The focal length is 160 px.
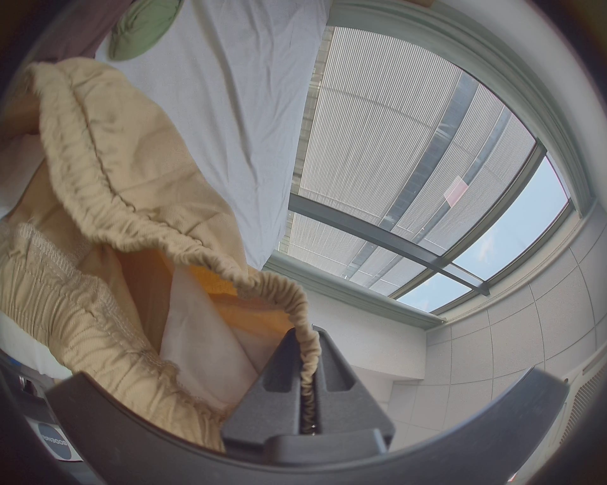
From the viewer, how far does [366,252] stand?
158.2 cm

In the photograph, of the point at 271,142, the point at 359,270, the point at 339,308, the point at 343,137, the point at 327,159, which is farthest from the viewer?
the point at 339,308

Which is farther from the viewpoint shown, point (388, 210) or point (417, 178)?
point (388, 210)

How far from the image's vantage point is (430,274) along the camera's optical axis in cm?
148.4

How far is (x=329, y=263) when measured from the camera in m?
1.892

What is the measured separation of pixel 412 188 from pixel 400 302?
4.905 ft

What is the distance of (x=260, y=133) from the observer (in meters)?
0.556

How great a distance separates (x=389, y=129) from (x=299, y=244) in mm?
1384

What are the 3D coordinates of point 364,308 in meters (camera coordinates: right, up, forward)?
(0.838, -0.900, 2.094)

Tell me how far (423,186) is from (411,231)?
449 mm

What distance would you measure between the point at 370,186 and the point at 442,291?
173.3 centimetres

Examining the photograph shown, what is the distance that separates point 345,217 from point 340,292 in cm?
101.9

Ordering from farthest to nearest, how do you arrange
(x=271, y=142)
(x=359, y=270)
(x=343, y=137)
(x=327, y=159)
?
(x=359, y=270) → (x=327, y=159) → (x=343, y=137) → (x=271, y=142)

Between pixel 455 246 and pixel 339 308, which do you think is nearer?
pixel 455 246

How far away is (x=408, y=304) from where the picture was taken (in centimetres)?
203.6

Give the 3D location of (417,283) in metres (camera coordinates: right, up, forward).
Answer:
(1.314, -0.466, 1.633)

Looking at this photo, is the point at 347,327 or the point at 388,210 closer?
the point at 388,210

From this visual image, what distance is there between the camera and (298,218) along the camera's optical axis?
157.1 centimetres

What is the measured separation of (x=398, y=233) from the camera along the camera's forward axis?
1.405 metres

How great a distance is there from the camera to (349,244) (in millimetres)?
1587

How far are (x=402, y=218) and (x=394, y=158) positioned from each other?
53.4cm

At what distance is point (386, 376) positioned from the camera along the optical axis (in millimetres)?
1703

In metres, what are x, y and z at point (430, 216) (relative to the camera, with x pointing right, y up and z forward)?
(1.076, 0.223, 1.171)
